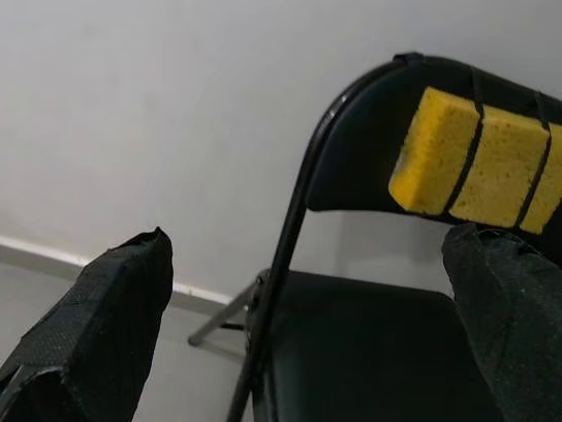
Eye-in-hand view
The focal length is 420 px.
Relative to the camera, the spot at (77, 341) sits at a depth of 63 millimeters.
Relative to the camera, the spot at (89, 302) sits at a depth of 70 millimeters.
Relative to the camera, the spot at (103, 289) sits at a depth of 72 millimeters.
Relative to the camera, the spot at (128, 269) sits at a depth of 79 millimeters.
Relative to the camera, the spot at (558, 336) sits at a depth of 66 millimeters.
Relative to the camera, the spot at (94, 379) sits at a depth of 65 millimeters.
